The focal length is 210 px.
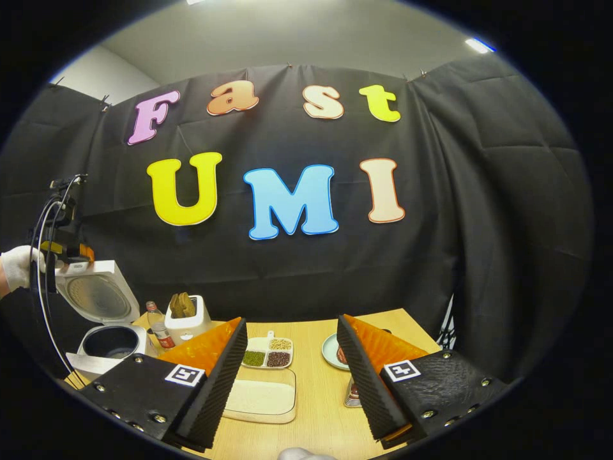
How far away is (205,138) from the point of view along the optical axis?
68.5cm

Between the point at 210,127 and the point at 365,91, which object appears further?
the point at 365,91

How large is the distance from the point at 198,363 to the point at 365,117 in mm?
1032

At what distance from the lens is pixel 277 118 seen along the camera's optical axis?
72.8 cm

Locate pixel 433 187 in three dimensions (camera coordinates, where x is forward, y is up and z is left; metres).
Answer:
(0.812, 0.225, -0.601)

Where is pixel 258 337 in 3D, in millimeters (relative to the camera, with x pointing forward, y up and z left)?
(577, -399, 151)

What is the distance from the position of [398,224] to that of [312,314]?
547 millimetres

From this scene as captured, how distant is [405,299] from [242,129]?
3.541 ft

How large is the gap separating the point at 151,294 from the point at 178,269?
0.222m

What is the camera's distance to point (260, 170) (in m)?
0.727

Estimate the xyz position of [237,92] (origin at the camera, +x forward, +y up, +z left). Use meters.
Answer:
(0.694, 0.708, 0.290)

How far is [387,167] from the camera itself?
2.592 feet

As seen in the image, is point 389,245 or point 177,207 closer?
point 177,207

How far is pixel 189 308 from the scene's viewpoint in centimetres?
47.1

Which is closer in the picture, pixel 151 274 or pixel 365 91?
pixel 151 274

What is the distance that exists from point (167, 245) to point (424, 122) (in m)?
1.392

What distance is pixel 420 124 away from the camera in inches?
32.21

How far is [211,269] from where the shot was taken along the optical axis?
0.718 meters

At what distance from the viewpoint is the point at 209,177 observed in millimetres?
694

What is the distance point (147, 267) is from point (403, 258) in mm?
1093

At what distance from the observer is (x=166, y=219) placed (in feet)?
2.207
